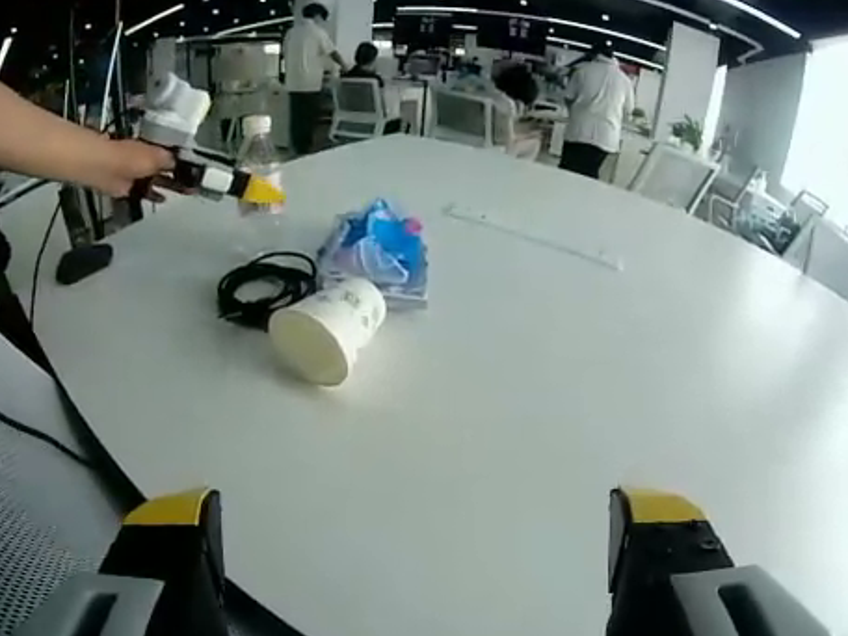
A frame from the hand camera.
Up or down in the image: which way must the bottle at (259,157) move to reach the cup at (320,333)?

down

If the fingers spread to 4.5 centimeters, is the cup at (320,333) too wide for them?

Yes.

